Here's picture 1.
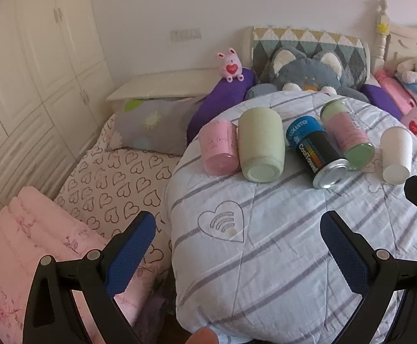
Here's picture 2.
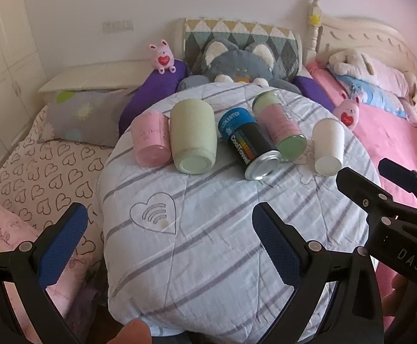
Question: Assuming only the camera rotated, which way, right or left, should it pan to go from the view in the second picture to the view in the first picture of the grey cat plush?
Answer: left

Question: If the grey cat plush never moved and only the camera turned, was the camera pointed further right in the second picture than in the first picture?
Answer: yes

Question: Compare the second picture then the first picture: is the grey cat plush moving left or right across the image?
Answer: right

